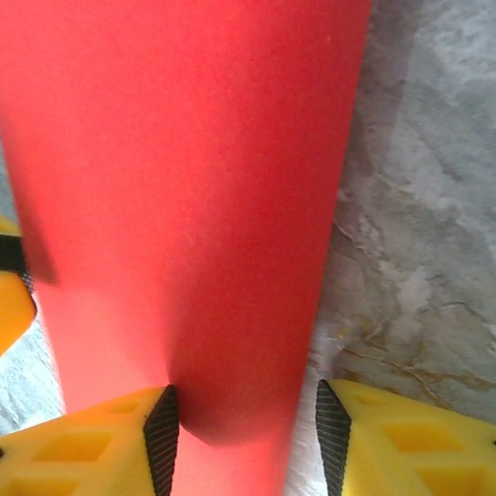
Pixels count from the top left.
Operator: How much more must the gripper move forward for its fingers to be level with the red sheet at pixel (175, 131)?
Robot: 0.7 centimetres
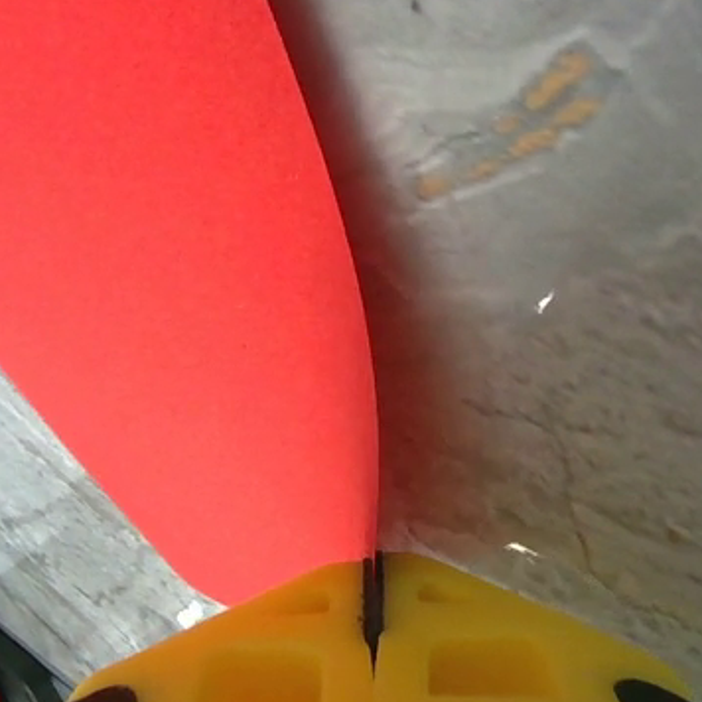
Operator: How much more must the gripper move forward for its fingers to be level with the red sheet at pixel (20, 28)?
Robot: 4.4 centimetres
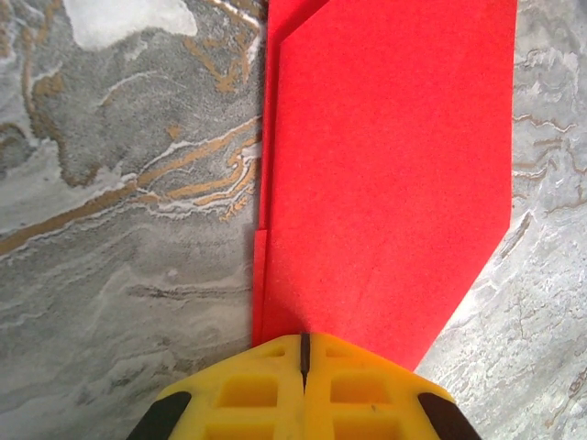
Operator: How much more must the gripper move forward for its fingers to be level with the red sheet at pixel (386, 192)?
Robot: 2.2 centimetres
